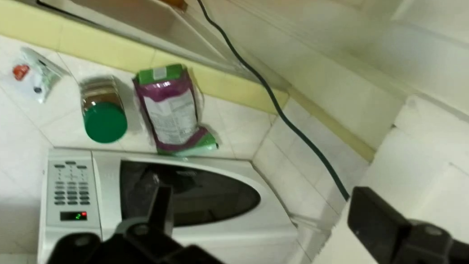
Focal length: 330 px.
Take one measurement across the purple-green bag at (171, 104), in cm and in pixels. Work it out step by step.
Real size ≈ 19.0 cm
Opposite edges: (157, 67), (189, 152)
Size in the image = √((189 - 157)² + (152 - 67)²) = 91 px
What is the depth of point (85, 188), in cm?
55.6
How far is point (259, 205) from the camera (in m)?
0.669
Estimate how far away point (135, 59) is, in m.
0.599
